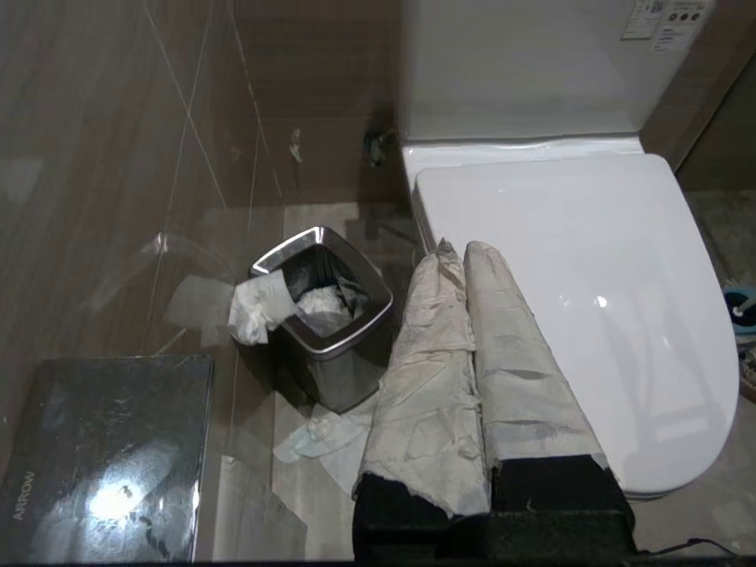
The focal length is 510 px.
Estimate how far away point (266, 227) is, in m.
1.069
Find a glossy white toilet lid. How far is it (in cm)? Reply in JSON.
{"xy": [587, 223], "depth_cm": 71.9}
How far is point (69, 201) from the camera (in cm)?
35.0
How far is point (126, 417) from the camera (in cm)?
29.5
